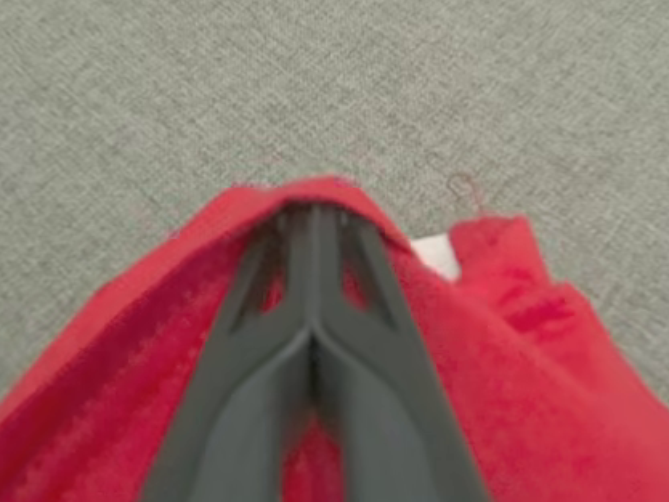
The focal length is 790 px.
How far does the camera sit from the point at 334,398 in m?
0.08

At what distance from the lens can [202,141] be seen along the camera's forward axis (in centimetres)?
15.9

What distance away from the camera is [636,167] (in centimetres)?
16.0

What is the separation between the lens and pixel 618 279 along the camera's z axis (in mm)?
148

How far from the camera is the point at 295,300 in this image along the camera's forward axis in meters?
0.08

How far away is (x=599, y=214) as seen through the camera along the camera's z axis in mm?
155

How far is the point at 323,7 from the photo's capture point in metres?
0.18

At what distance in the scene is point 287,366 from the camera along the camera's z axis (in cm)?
7.8

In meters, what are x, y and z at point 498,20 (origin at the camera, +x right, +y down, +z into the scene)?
(0.037, -0.053, 0.178)

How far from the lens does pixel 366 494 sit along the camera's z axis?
6.8cm

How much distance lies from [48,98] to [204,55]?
3.5cm

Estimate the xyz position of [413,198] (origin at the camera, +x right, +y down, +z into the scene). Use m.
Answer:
(0.015, -0.010, 0.155)

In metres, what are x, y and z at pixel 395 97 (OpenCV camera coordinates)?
(0.013, -0.033, 0.166)

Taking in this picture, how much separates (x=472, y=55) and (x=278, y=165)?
5.1 centimetres
